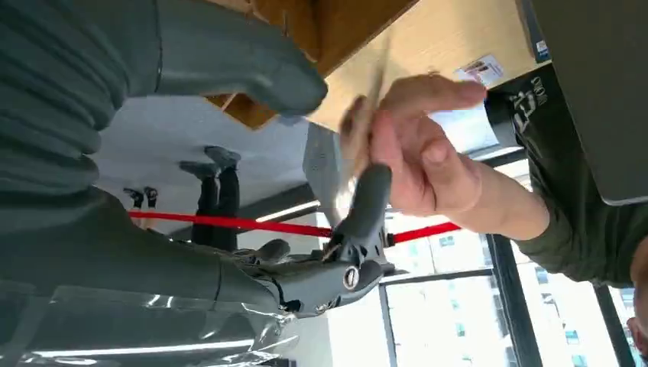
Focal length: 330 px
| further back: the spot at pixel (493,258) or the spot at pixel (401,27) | the spot at pixel (493,258) |
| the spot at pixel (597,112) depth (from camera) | 0.6 ft |
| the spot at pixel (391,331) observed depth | 12.0 ft |
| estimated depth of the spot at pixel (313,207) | 11.5 ft |
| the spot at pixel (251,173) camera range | 10.1 ft |
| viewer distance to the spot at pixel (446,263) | 11.2 ft |
